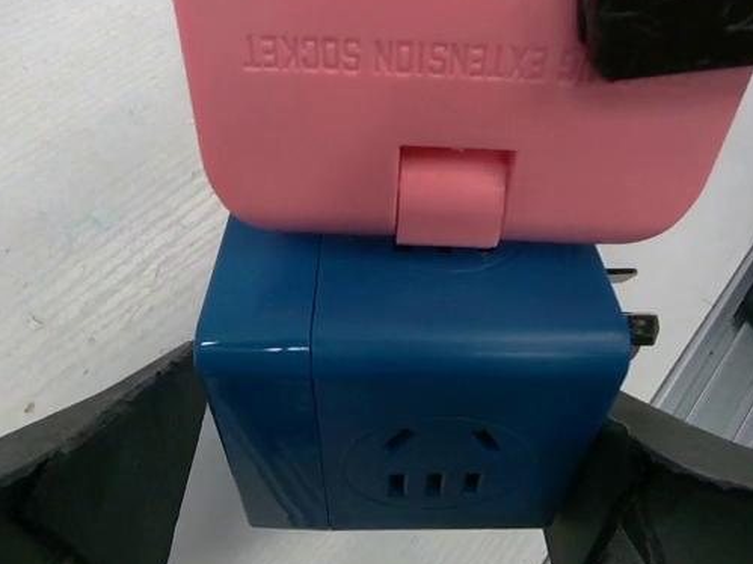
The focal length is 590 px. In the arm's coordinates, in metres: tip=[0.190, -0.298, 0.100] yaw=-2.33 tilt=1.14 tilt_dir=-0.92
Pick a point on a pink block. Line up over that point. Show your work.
Pink block: at (365, 23)
Spot straight below the gripper: (362, 347)
Error right in the picture: about -0.028 m
Error up in the picture: about 0.024 m
Picture right, in the arm's axes = (cos(yaw), sin(yaw)) = (cos(-2.33), sin(-2.33)) = (-0.688, -0.725)
Picture up, in the arm's axes = (-sin(yaw), cos(yaw)) = (0.725, -0.688)
Move = error right * picture right + error up * picture up = -0.028 * (-0.688, -0.725) + 0.024 * (0.725, -0.688) = (0.037, 0.004) m
Goal = tip + move = (0.190, -0.298) + (0.037, 0.004) = (0.227, -0.294) m
Length of the move = sqrt(0.037^2 + 0.004^2) = 0.037 m
Lined up already (within 0.02 m)? 0.037 >= 0.02, so no
